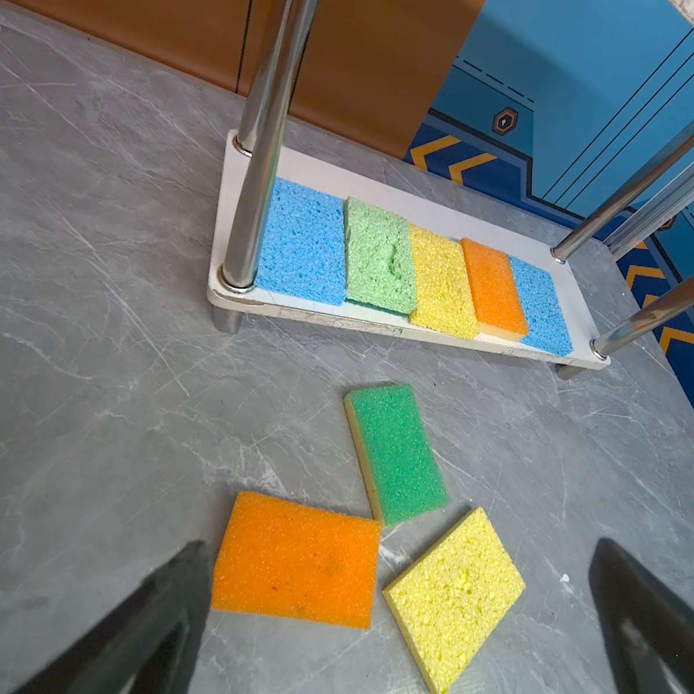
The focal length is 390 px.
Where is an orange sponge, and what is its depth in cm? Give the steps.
Location: (299, 555)
Opposite edges: (220, 549), (376, 569)
Apparent size = √((376 - 220)² + (569 - 549)²) = 157 px
Physical size ≈ 11.3 cm
Depth = focal length · physical size / apparent size = 390 · 11.3 / 157 = 28.1 cm
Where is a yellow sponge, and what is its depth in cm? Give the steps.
Location: (457, 591)
Opposite edges: (409, 645), (509, 556)
Apparent size = √((509 - 409)² + (645 - 556)²) = 134 px
Physical size ≈ 11.9 cm
Depth = focal length · physical size / apparent size = 390 · 11.9 / 134 = 34.6 cm
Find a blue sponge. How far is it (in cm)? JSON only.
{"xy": [303, 268], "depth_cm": 33.1}
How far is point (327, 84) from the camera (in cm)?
57.4
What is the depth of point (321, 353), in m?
0.394
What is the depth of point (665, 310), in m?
0.457
